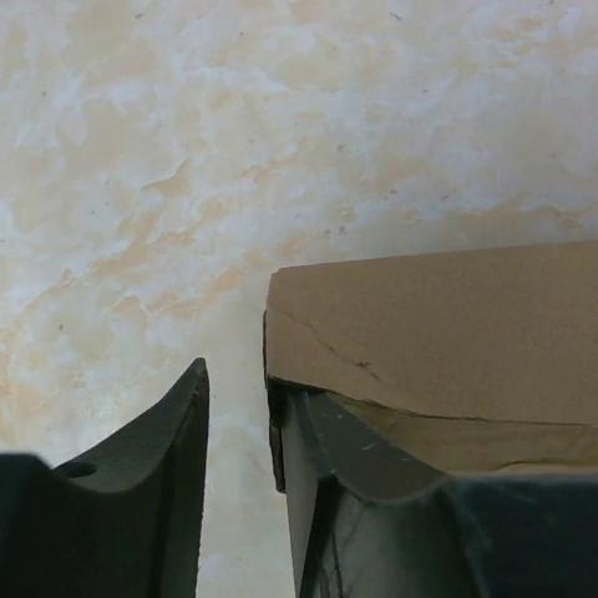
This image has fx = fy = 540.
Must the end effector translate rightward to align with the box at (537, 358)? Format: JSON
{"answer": true}

